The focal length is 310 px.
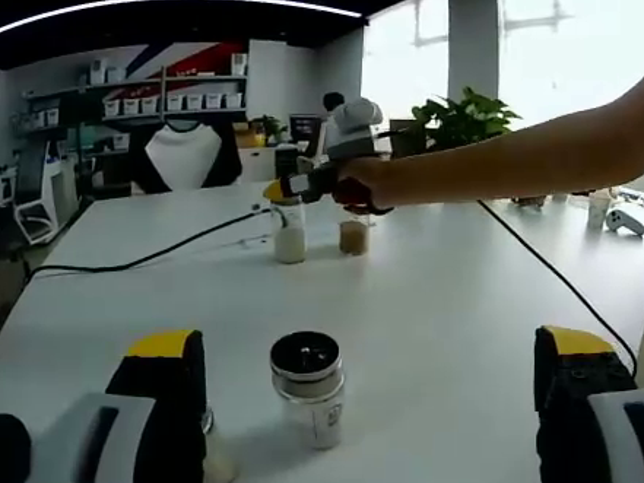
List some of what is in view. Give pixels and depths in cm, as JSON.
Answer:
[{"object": "white table", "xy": [451, 304], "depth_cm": 36.3}, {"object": "black-lidded seasoning bottle", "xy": [307, 387], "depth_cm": 16.2}]

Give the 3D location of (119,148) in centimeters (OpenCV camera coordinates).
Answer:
(-326.2, -128.4, 389.9)

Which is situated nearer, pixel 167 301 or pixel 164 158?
pixel 167 301

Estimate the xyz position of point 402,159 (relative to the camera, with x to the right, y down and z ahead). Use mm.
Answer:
(87, -88, 317)

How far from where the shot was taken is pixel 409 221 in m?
0.693

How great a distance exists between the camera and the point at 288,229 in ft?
1.550

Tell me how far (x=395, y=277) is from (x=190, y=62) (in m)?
5.271

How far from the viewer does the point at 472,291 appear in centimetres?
38.6

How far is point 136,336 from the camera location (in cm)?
29.8

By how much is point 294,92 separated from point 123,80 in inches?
118.84

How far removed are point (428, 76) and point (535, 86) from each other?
4.310 feet

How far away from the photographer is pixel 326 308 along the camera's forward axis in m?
0.372

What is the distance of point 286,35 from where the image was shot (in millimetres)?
4459

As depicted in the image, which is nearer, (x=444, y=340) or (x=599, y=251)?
(x=444, y=340)

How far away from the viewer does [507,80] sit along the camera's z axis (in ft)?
6.641

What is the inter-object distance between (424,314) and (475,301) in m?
0.078

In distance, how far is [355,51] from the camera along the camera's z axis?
390.5 cm

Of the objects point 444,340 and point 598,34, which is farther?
point 598,34
